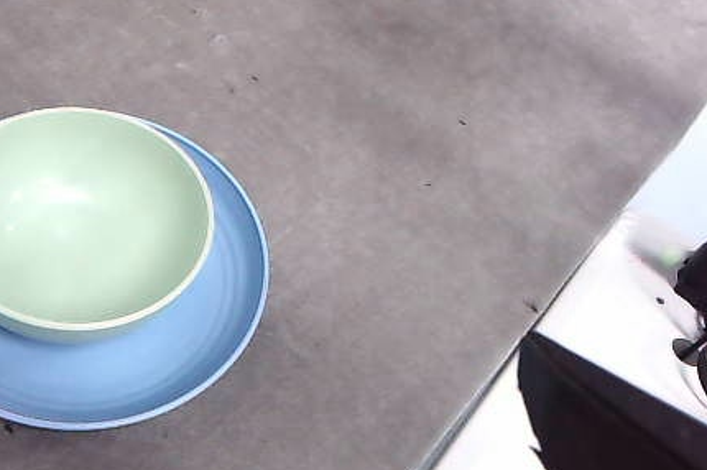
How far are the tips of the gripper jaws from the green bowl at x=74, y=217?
It's 12.8 in.
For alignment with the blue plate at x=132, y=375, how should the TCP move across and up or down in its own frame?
In the gripper's own frame, pointing the fingers straight at the blue plate at x=132, y=375 calls for a shift of 2.3 in left and 6.2 in down.
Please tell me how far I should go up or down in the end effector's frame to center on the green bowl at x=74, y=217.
For the arm to point straight at the green bowl at x=74, y=217, its up/down shift in the gripper's own frame is 4.0 in down.
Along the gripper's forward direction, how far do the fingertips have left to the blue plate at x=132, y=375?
The blue plate at x=132, y=375: 8.6 in.
